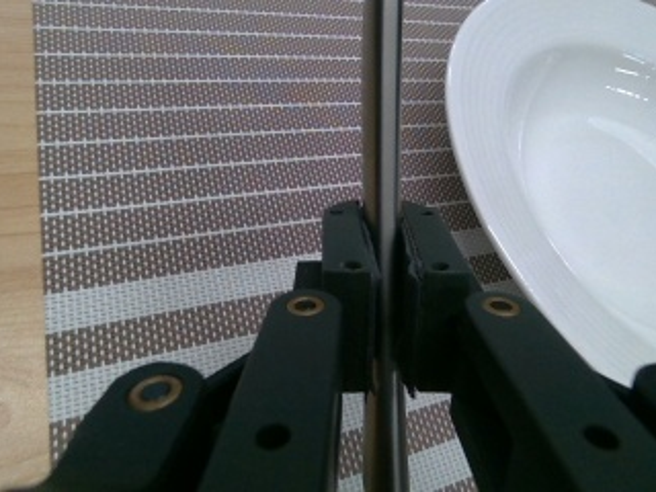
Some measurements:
the point at (320, 76) observed depth ... 18.6 centimetres
the point at (44, 242) distance from viewpoint ... 13.2 centimetres
the point at (78, 173) vs the point at (585, 146) nearer ... the point at (78, 173)
